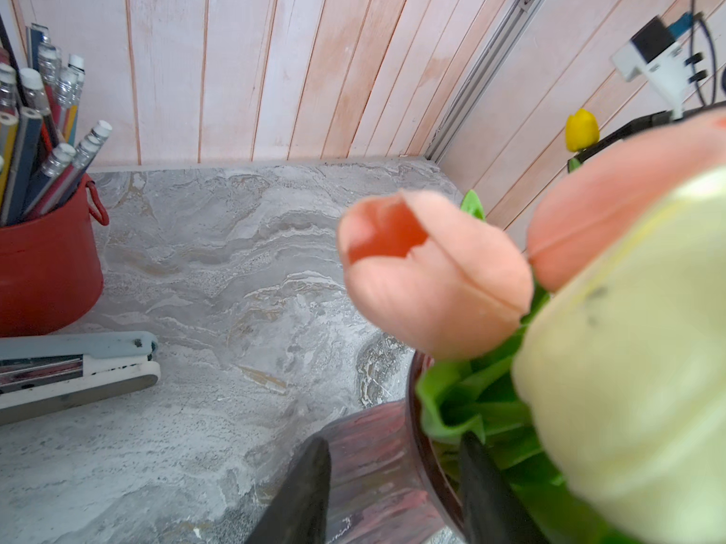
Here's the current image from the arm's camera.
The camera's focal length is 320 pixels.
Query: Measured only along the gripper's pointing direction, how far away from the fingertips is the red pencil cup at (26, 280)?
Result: 0.119 m
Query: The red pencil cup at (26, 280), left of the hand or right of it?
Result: Left
